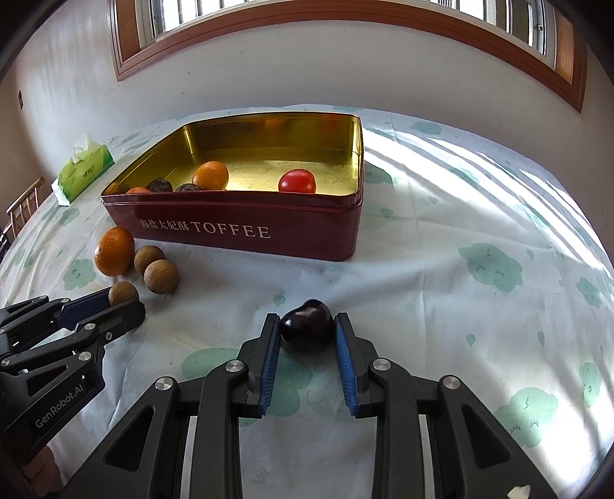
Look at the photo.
For the dark cherry near [307, 328], the width is 1.0in.
By my estimate, the dark cherry near [307, 328] is 4.3in from the camera.
The small dark fruit near [158, 184] has a depth from the camera of 7.8in.
